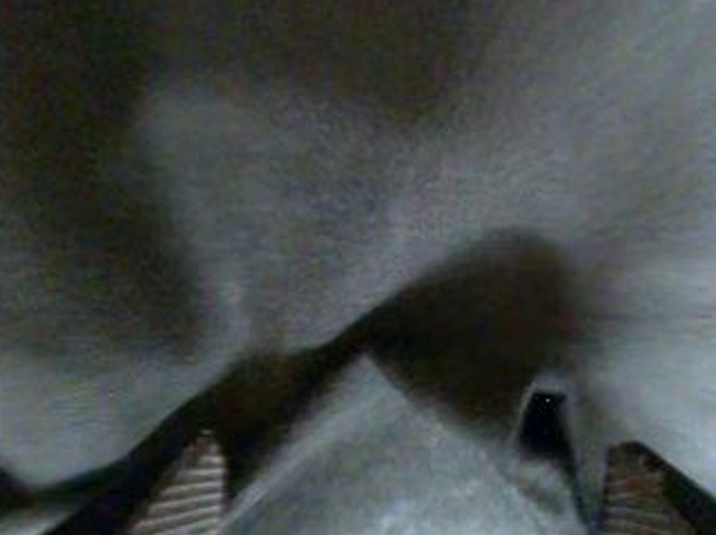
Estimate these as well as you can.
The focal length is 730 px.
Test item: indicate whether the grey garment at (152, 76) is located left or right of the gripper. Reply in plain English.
Relative to my fingers, the grey garment at (152, 76) is on my left.
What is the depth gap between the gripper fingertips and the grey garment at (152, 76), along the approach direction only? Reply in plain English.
Counting only the direction the gripper points, the grey garment at (152, 76) is ahead of the jaw tips by 0.010 metres.
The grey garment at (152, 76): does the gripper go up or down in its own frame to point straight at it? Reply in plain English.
To aim directly at the grey garment at (152, 76), the end effector must shift, in its own frame, up.
